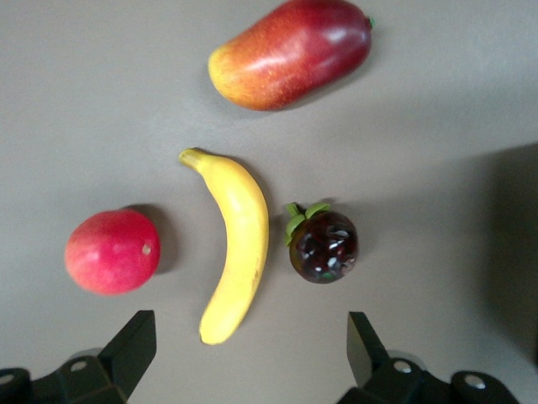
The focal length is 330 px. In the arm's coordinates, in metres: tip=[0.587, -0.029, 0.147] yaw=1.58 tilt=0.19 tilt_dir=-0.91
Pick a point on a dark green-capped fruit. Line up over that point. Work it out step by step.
Dark green-capped fruit: pixel (322, 239)
Spot straight below the gripper: (284, 238)
Gap right in the picture ≈ 0.035 m
Gap up in the picture ≈ 0.016 m
Picture right, in the arm's axes = (cos(yaw), sin(yaw)) = (cos(1.58), sin(1.58)) = (-0.009, 1.000)
Picture up, in the arm's axes = (-sin(yaw), cos(yaw)) = (-1.000, -0.009)
Move = gap right · picture right + gap up · picture up = 0.035 · (-0.009, 1.000) + 0.016 · (-1.000, -0.009) = (-0.016, 0.035) m
New position = tip + move = (0.587, -0.029) + (-0.016, 0.035) = (0.571, 0.006) m
Distance to move = √((-0.016)² + 0.035²) = 0.038 m
Lined up to begin with (within 0.02 m)? 0.038 ≥ 0.02, so no
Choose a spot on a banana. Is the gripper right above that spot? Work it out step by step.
Banana: pixel (238, 195)
Spot straight below the gripper: (284, 238)
Gap right in the picture ≈ -0.035 m
Gap up in the picture ≈ 0.047 m
Picture right, in the arm's axes = (cos(yaw), sin(yaw)) = (cos(1.58), sin(1.58)) = (-0.009, 1.000)
Picture up, in the arm's axes = (-sin(yaw), cos(yaw)) = (-1.000, -0.009)
Move = gap right · picture right + gap up · picture up = -0.035 · (-0.009, 1.000) + 0.047 · (-1.000, -0.009) = (-0.047, -0.035) m
New position = tip + move = (0.587, -0.029) + (-0.047, -0.035) = (0.540, -0.064) m
Distance to move = √((-0.047)² + (-0.035)²) = 0.059 m
Lined up (within 0.02 m)? 0.059 ≥ 0.02, so no
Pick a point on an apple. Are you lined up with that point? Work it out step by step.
Apple: pixel (113, 252)
Spot straight below the gripper: (284, 238)
Gap right in the picture ≈ -0.136 m
Gap up in the picture ≈ 0.005 m (measured parallel to the ground, though from here the point appears below the landing spot)
Picture right, in the arm's axes = (cos(yaw), sin(yaw)) = (cos(1.58), sin(1.58)) = (-0.009, 1.000)
Picture up, in the arm's axes = (-sin(yaw), cos(yaw)) = (-1.000, -0.009)
Move = gap right · picture right + gap up · picture up = -0.136 · (-0.009, 1.000) + 0.005 · (-1.000, -0.009) = (-0.004, -0.136) m
New position = tip + move = (0.587, -0.029) + (-0.004, -0.136) = (0.583, -0.165) m
Distance to move = √((-0.004)² + (-0.136)²) = 0.136 m
Lined up (within 0.02 m)? 0.136 ≥ 0.02, so no
